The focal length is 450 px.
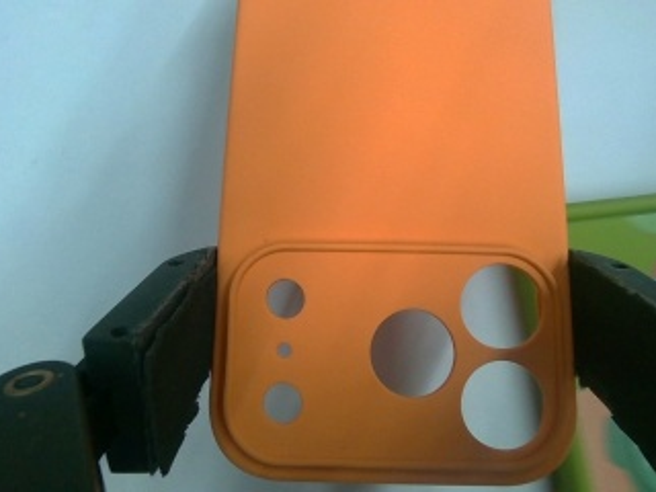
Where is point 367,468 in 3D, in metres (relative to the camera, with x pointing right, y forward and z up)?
(0.007, 0.079, -0.040)

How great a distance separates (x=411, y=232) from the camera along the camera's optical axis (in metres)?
0.083

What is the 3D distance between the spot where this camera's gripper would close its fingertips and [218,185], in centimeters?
6.9

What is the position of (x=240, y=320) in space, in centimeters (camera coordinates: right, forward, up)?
(-1.6, 8.3, -1.4)

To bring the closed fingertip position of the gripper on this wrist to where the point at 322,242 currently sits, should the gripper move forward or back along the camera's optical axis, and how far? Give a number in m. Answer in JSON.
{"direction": "back", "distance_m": 0.029}

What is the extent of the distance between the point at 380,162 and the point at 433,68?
0.074 ft

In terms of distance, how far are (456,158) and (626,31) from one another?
13.5 cm

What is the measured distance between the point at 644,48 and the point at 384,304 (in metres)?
0.161

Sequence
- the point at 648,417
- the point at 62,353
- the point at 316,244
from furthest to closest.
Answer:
the point at 62,353 → the point at 316,244 → the point at 648,417

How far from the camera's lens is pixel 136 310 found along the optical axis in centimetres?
6.7

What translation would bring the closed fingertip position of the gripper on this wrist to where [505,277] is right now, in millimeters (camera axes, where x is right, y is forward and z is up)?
(43, 31, -3)

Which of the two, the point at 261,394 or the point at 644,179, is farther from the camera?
the point at 644,179

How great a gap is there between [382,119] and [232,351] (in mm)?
53

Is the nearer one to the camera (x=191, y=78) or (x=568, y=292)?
(x=568, y=292)

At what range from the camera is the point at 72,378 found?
0.062 meters

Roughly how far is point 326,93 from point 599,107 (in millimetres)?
122

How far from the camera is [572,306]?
8.0 centimetres

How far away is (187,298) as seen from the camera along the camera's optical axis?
73 mm

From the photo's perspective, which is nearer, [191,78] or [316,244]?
[316,244]

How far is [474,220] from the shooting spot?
0.272 feet

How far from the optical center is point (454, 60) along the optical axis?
0.088 meters

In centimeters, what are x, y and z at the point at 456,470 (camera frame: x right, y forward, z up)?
(2.3, 7.9, -4.1)

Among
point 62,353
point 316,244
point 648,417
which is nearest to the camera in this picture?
point 648,417

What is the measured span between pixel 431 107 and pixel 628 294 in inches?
1.89

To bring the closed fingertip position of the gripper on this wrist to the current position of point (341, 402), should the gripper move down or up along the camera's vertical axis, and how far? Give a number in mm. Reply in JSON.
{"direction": "down", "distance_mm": 21}

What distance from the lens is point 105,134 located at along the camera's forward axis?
0.501 feet

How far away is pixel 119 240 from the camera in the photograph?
0.145 m
